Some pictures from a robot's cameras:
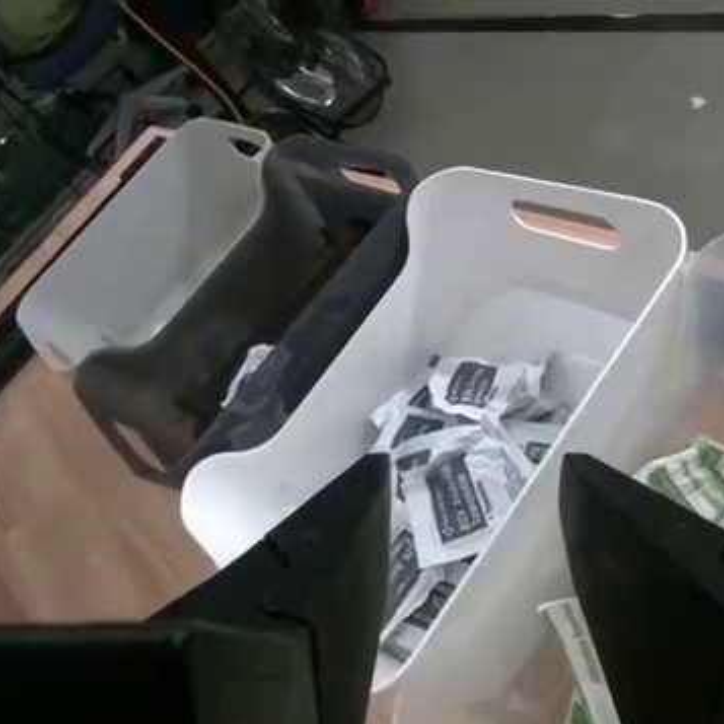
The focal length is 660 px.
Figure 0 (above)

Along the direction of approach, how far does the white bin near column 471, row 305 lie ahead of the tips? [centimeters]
23.7 centimeters
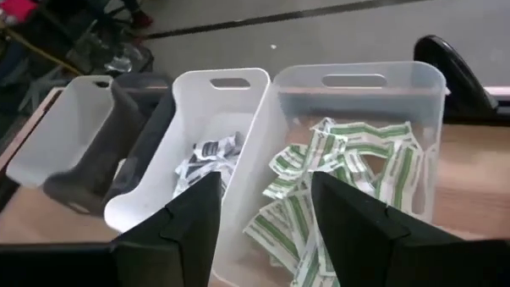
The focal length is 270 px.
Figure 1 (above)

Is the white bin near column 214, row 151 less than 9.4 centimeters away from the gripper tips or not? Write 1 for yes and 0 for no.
0
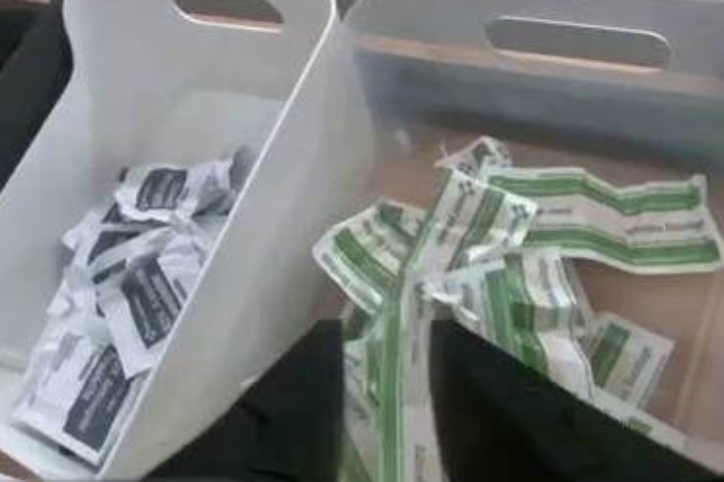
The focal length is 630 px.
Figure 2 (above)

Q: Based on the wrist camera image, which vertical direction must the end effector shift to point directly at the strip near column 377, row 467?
Down
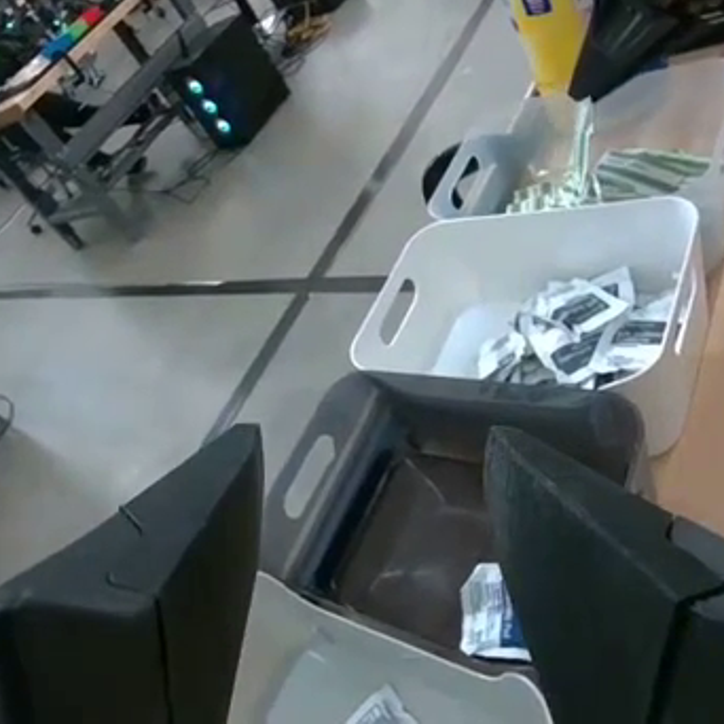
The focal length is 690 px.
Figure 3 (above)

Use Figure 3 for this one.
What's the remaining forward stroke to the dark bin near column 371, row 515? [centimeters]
29.9 centimeters
